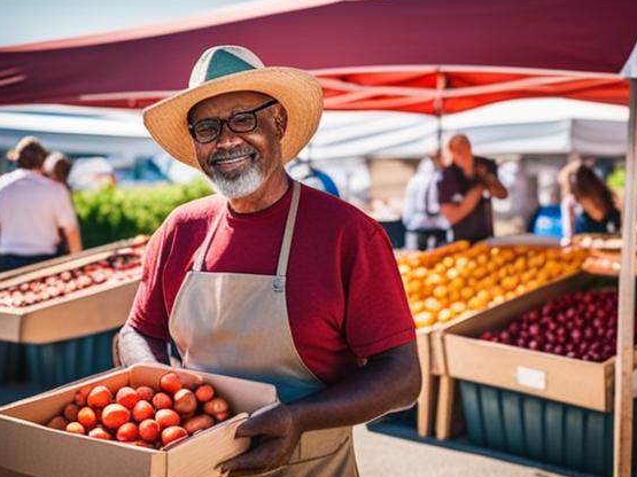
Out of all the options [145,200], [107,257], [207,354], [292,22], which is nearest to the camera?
[207,354]

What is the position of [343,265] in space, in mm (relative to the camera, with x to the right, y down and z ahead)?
(59, 63, 1874)

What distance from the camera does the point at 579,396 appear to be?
4.18 m

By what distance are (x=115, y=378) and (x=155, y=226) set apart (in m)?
9.73

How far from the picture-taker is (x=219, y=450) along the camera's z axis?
1.63 m

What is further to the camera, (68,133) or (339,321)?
(68,133)

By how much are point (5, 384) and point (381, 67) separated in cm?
394

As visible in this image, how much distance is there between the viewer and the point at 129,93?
15.6 feet

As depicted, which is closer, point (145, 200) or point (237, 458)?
point (237, 458)

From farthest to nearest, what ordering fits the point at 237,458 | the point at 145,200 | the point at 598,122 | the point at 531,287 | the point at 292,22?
the point at 145,200 → the point at 598,122 → the point at 531,287 → the point at 292,22 → the point at 237,458

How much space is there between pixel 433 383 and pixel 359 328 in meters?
3.20

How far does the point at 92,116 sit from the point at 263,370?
44.2ft

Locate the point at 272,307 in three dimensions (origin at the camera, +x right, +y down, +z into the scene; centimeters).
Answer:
(-11, 16, 188)

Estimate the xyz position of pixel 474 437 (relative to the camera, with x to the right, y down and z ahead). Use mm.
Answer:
(928, 1184, 4773)

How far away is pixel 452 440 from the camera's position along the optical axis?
4868 mm

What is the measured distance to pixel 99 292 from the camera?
19.3ft

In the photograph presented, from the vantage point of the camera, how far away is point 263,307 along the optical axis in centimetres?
188

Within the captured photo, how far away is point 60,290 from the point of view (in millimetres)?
6053

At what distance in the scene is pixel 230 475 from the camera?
167cm

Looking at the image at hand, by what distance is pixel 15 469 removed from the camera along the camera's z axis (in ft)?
5.69

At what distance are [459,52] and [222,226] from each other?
190 centimetres

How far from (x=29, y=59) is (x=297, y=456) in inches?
160
